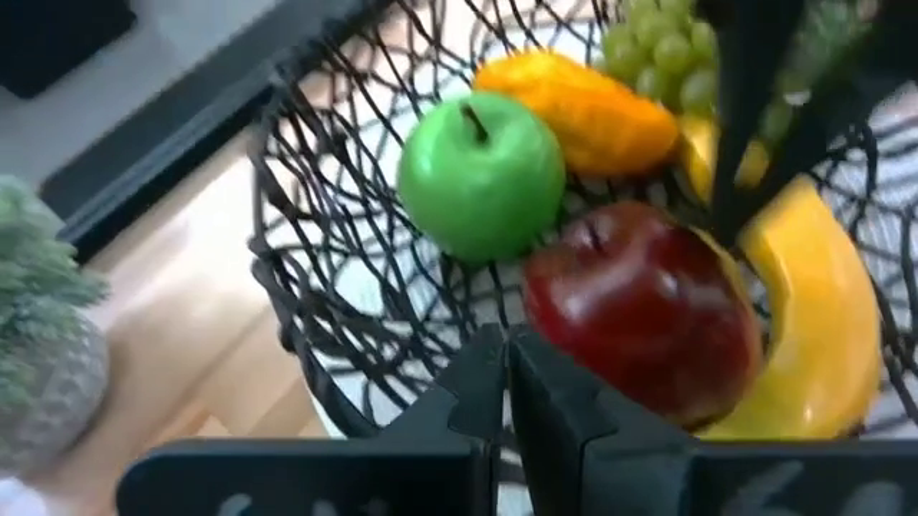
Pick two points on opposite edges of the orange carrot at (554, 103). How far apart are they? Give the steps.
True size ≈ 10.6 cm
Opposite edges: (486, 64), (660, 164)
Size in pixels = √((660 - 486)² + (164 - 64)²) = 201 px
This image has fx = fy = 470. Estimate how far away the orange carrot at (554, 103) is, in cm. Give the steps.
Depth = focal length × true size / size in pixels = 470 × 10.6 / 201 = 24.8 cm
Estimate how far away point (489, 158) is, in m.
0.201
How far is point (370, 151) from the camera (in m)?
0.312
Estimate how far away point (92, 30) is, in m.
2.034
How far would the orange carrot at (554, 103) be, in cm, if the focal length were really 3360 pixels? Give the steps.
Depth = focal length × true size / size in pixels = 3360 × 10.6 / 201 = 177.2 cm
